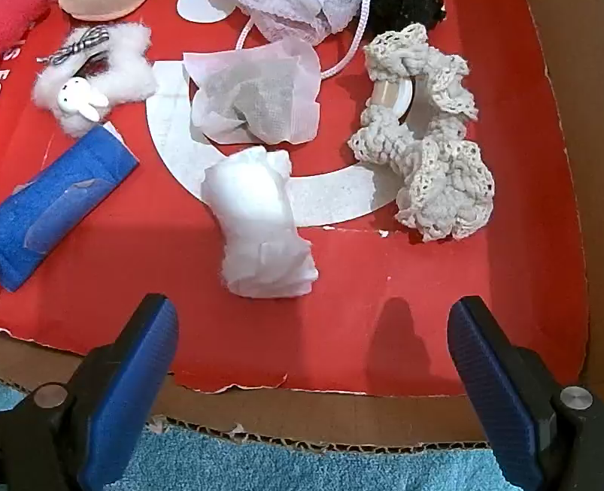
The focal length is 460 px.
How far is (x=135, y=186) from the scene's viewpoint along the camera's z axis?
177 mm

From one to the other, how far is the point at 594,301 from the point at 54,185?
190mm

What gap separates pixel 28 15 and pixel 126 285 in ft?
0.57

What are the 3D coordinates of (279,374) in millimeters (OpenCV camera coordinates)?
(-7, 43, 151)

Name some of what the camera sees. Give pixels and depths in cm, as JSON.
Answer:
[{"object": "beige crocheted scrunchie", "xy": [427, 139], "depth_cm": 14.2}]

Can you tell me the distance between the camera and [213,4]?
0.21 meters

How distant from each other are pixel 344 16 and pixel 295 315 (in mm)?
124

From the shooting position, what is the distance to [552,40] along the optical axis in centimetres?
14.3

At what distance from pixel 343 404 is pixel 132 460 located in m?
0.08

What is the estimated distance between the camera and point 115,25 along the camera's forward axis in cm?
18.9

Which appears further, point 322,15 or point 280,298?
point 322,15

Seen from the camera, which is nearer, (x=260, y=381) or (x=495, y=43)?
(x=260, y=381)

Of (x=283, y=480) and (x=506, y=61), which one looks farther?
(x=506, y=61)

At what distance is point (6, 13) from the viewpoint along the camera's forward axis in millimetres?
194

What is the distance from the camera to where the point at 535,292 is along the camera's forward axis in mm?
146

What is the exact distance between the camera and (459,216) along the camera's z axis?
0.15 m

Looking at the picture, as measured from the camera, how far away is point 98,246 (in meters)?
0.17

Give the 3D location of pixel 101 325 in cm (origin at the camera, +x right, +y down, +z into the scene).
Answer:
(-7.4, 3.1, 16.0)
